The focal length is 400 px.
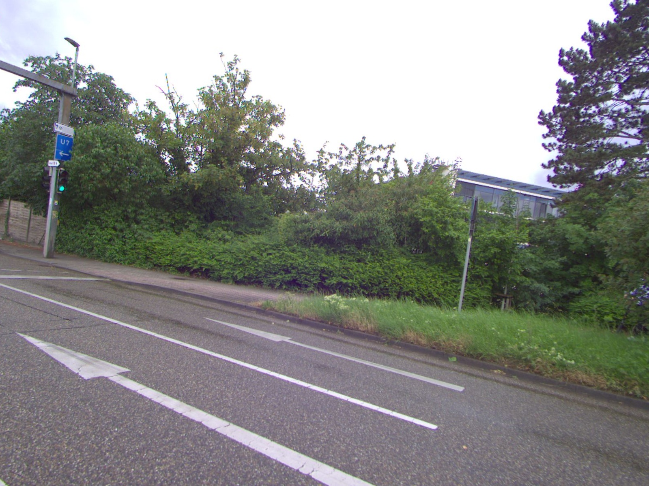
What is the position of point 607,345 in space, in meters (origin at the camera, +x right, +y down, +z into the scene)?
(4.98, 1.75, 7.31)

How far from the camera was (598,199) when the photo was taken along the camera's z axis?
15489 mm

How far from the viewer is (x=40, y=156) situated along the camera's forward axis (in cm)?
1861

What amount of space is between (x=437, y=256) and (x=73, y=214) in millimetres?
14461

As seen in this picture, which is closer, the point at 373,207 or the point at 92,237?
the point at 373,207

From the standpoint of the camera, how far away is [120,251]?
49.5 feet

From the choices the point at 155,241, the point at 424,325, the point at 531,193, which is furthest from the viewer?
the point at 531,193

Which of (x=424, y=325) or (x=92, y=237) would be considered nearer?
(x=424, y=325)

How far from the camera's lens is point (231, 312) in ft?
29.1

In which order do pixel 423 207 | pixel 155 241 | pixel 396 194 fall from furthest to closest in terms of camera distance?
pixel 396 194
pixel 155 241
pixel 423 207

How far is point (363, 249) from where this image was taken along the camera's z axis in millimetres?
14470

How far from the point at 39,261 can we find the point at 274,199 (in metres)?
10.0

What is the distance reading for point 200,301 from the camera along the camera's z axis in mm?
10029

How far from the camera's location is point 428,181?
1650 cm

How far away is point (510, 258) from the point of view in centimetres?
1518

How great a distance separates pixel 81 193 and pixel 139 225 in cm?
271

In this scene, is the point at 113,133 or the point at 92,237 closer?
the point at 113,133

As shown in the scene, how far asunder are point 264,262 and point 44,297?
24.6ft

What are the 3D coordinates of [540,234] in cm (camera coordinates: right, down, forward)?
(852, -30, 1632)

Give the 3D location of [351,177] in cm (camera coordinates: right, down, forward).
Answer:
(116, -276, 1788)

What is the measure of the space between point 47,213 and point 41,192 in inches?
69.6

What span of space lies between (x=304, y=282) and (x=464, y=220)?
627 cm

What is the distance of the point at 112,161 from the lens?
14068mm
